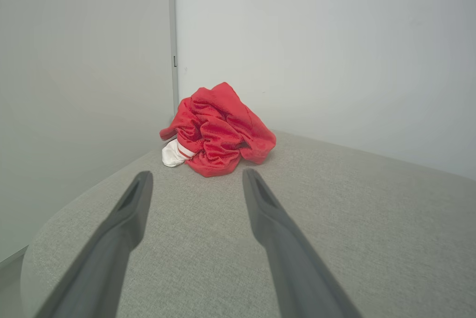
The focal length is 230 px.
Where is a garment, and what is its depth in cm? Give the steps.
Pixel: (222, 133)
Endpoints: (186, 163), (247, 108)
Apparent span = √((247 − 186)² + (163 − 108)²) = 82 px
True span ≈ 14.0 cm
Distance from the camera = focal length × true span / apparent span = 230 × 14.0 / 82 = 39.3 cm
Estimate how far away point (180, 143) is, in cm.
40.0
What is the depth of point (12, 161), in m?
0.50
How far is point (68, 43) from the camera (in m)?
0.54
